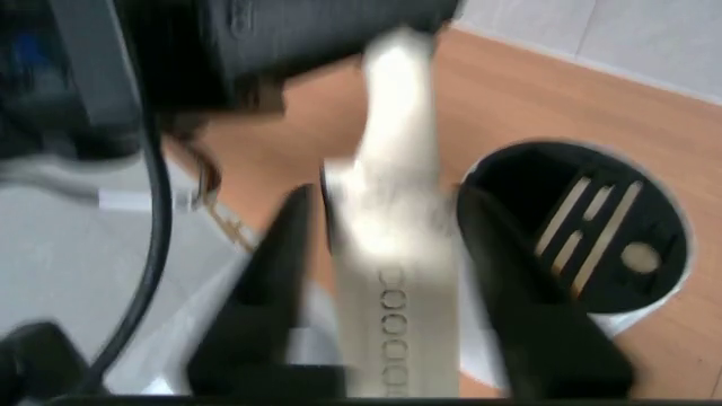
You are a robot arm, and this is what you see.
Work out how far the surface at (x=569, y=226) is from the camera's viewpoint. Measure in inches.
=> 10.2 in
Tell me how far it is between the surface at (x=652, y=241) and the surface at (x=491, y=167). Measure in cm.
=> 11.8 cm
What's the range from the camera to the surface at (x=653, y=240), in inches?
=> 9.6 in
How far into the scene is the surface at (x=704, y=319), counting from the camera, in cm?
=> 38.8 cm
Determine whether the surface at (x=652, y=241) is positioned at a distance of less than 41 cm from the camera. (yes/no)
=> yes
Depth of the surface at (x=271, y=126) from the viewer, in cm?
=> 70.1 cm
